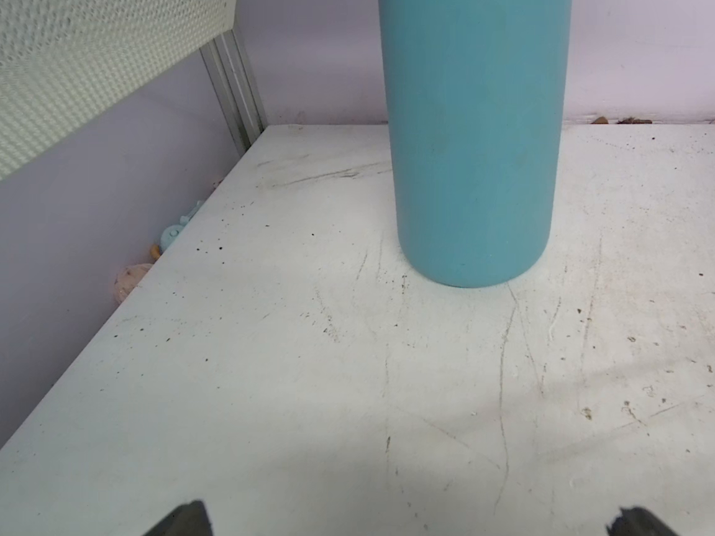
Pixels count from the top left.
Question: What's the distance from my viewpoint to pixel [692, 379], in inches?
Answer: The depth is 7.4in.

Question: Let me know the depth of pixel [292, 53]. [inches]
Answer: Estimated at 16.8in.

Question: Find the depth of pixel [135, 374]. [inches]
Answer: It's 10.4in away.

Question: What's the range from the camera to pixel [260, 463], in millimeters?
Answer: 208mm or so.

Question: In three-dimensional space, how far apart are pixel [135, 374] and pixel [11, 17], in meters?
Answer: About 0.185m, straight-line.

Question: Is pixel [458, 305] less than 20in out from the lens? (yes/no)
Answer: Yes

